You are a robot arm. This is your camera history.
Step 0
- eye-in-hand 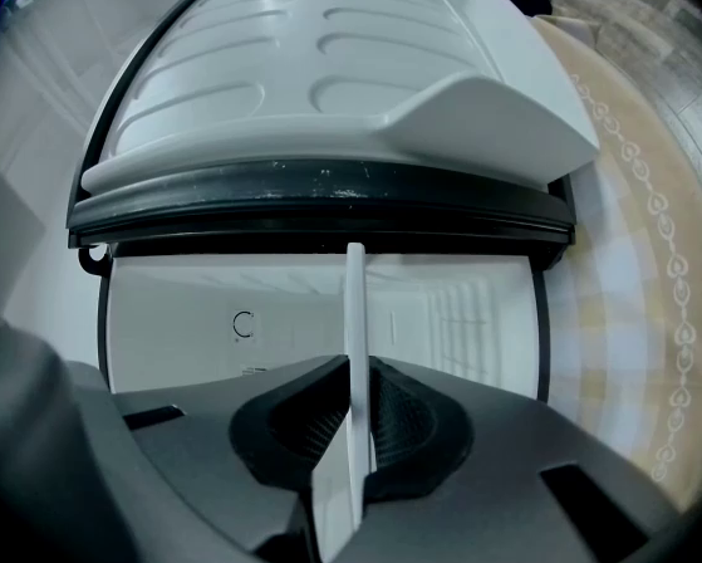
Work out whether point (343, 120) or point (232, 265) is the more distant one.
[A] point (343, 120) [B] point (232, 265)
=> B
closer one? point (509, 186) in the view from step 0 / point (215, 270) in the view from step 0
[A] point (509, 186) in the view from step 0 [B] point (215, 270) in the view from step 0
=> A
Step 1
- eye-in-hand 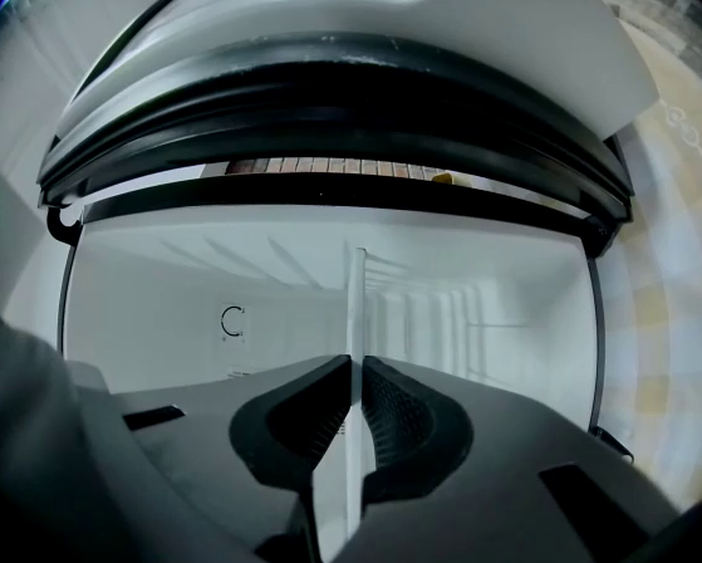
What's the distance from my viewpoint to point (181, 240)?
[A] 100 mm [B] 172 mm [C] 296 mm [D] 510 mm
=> A
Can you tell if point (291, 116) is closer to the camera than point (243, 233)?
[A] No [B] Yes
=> B
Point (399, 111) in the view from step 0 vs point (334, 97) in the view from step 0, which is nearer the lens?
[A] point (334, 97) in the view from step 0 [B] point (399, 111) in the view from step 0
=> B
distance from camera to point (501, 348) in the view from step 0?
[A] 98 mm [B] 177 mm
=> B
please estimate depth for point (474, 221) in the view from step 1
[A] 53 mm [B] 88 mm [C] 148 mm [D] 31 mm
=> B
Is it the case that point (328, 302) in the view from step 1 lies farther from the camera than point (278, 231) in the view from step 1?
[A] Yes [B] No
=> A
